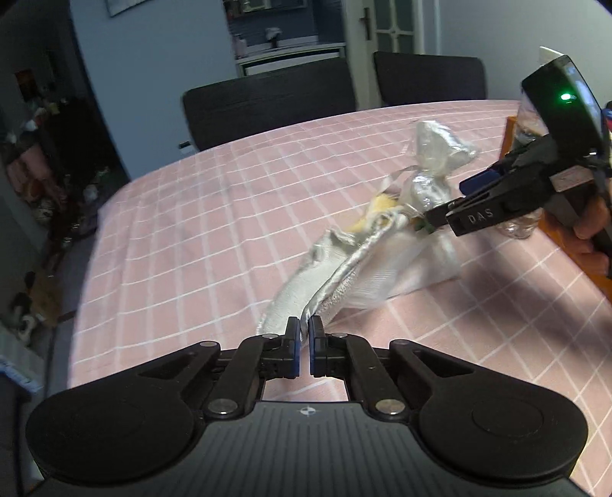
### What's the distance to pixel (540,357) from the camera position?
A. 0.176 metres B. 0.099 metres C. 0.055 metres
A. 0.176 metres

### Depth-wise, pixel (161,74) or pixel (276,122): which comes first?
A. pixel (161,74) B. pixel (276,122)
B. pixel (276,122)

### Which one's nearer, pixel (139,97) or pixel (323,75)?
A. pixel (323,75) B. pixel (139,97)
A. pixel (323,75)

